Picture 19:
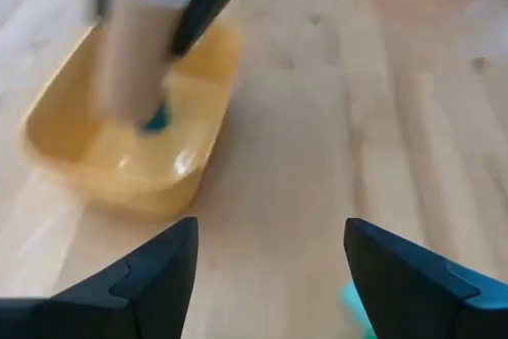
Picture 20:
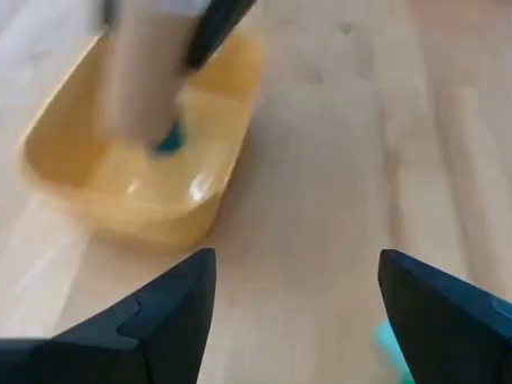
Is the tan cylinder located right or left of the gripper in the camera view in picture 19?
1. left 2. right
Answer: 1. left
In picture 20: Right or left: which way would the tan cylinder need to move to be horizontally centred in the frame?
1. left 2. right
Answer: 2. right
